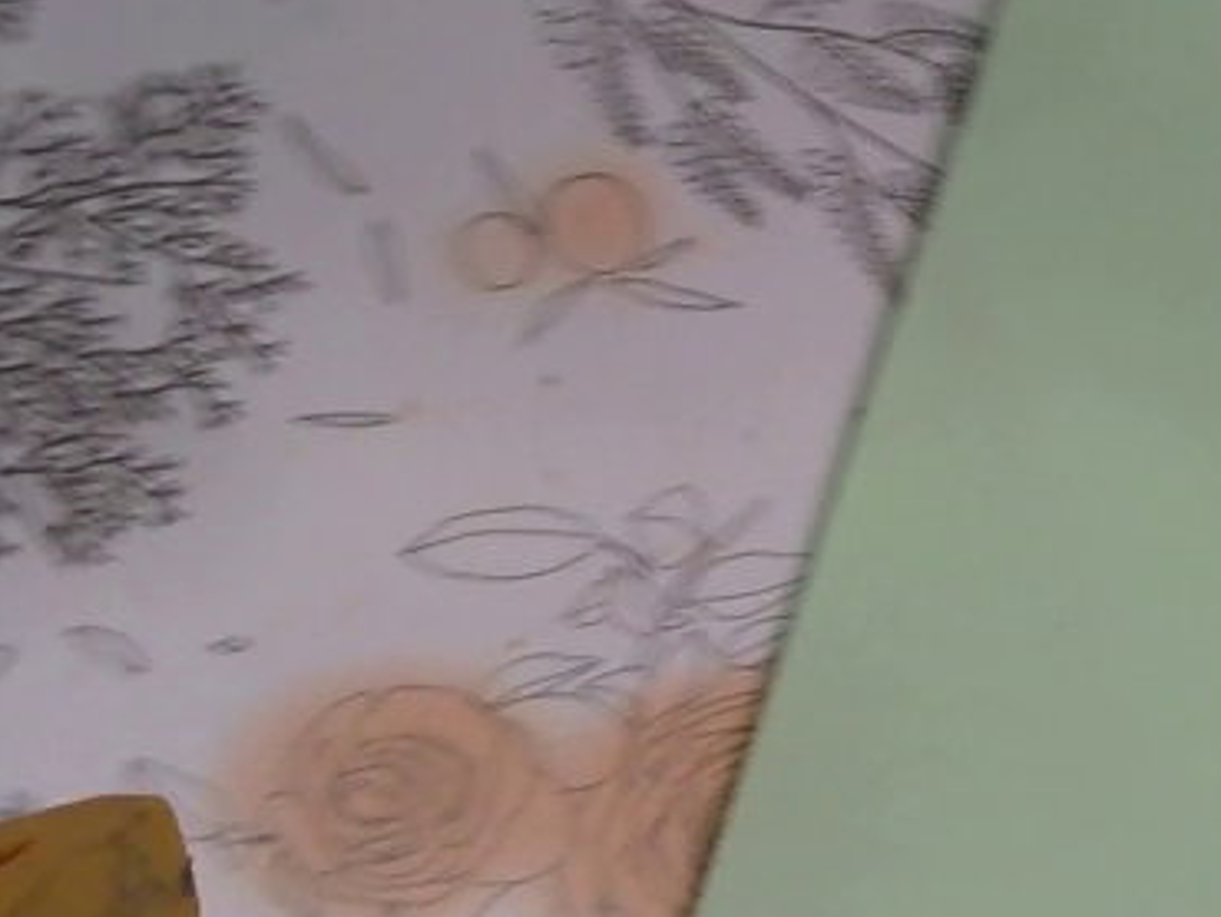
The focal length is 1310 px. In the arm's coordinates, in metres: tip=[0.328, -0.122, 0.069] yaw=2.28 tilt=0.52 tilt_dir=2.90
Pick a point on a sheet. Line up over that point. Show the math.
Sheet: pixel (1219, 336)
Spot straight below the gripper: (574, 606)
Gap right in the picture ≈ 0.091 m
Gap up in the picture ≈ 0.025 m
Picture right, in the arm's axes = (cos(yaw), sin(yaw)) = (cos(2.28), sin(2.28)) = (-0.651, 0.759)
Picture up, in the arm's axes = (-sin(yaw), cos(yaw)) = (-0.759, -0.651)
Move = gap right · picture right + gap up · picture up = 0.091 · (-0.651, 0.759) + 0.025 · (-0.759, -0.651) = (-0.078, 0.053) m
Goal = tip + move = (0.328, -0.122) + (-0.078, 0.053) = (0.250, -0.069) m
Distance to move = √((-0.078)² + 0.053²) = 0.094 m
Lined up before moving (within 0.02 m)? 0.094 ≥ 0.02, so no
